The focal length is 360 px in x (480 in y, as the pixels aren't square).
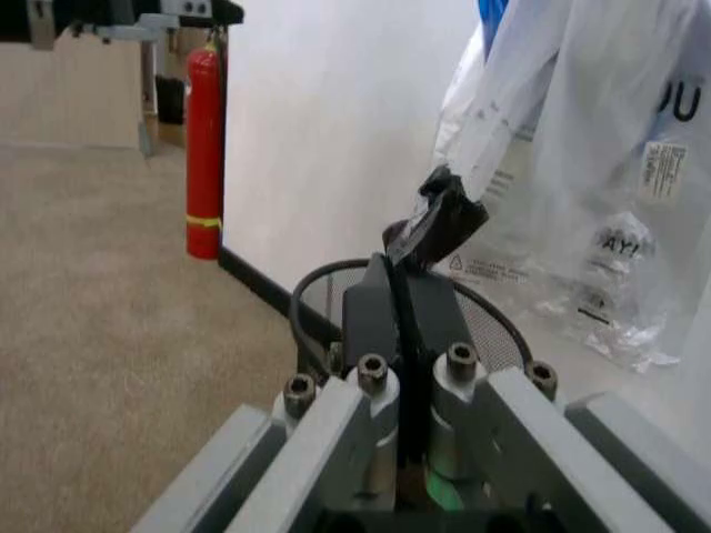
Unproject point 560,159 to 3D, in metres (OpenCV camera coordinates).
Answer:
(0.271, -0.107, 0.467)

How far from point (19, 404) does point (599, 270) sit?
0.870 metres

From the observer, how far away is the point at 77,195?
4.437 feet

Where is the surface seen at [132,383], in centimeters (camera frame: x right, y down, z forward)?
(-40.2, 15.8, 65.4)

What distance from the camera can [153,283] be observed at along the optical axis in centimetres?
95.6

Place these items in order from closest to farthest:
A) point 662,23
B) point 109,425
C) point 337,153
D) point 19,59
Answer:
point 662,23 → point 109,425 → point 337,153 → point 19,59

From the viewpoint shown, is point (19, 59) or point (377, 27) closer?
point (377, 27)

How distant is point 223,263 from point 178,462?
1.965ft

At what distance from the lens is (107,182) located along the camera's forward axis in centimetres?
155.7

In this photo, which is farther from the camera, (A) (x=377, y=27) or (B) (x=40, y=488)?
(A) (x=377, y=27)

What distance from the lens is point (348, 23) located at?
27.06 inches

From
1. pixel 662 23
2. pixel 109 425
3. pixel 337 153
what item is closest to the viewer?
pixel 662 23

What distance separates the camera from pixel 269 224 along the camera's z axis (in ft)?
3.019

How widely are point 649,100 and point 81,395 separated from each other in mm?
881

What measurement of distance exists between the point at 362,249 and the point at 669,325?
1.563 feet

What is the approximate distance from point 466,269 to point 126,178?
66.44 inches

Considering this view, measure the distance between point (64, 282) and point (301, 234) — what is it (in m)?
0.588

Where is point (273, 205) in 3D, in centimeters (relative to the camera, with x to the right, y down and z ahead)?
(-19.6, -11.7, 89.8)

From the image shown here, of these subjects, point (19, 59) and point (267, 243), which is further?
point (19, 59)

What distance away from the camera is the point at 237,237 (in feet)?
3.362

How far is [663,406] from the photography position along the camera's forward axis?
0.448 metres

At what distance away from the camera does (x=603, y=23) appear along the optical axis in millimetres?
427

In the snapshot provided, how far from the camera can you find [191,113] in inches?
40.32
